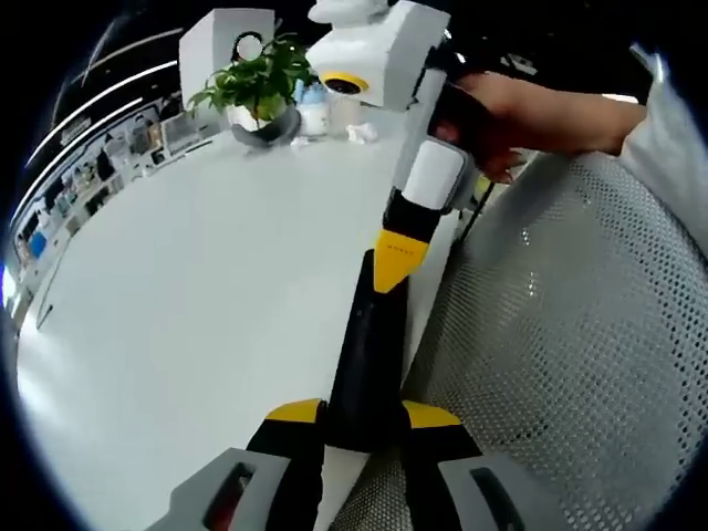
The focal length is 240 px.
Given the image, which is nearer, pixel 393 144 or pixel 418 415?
pixel 418 415

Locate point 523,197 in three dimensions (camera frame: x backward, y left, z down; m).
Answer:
(-0.144, -0.124, -0.069)

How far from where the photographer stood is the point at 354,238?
0.724 ft

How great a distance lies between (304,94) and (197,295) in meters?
0.543

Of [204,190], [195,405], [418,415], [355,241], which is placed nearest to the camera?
[418,415]

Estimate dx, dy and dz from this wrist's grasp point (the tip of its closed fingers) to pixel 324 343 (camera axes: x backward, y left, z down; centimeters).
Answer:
(-2.3, 2.4, -1.2)

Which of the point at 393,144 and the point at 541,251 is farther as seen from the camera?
the point at 393,144

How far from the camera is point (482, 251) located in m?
0.177

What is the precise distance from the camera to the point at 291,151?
1.384ft

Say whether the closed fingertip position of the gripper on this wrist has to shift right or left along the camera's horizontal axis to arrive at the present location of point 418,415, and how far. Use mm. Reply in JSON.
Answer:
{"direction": "right", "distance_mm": 24}

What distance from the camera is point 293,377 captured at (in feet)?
0.427

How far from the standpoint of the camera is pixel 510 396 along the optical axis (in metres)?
0.096

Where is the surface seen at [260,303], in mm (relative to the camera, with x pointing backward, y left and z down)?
(-165, 80, 14)

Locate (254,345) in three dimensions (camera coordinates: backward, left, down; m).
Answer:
(-0.142, 0.075, 0.041)

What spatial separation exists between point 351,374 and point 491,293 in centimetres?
10.9

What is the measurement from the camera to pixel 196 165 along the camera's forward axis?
42.7 cm

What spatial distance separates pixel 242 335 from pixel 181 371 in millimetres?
58

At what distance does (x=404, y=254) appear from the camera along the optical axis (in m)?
0.119

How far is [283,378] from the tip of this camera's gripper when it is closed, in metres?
0.049

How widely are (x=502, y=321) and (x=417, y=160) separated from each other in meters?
0.107

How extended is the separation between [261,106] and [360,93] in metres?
0.533

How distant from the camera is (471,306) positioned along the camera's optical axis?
6.30 inches

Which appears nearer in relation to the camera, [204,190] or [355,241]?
[355,241]

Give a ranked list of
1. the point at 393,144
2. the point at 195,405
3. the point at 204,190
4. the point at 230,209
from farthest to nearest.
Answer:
the point at 393,144 → the point at 204,190 → the point at 230,209 → the point at 195,405

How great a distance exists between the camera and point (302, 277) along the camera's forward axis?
7.30 inches

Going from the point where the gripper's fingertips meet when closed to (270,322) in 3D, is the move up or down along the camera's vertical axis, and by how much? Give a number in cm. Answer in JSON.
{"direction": "up", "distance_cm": 2.4}

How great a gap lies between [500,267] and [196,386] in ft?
0.756
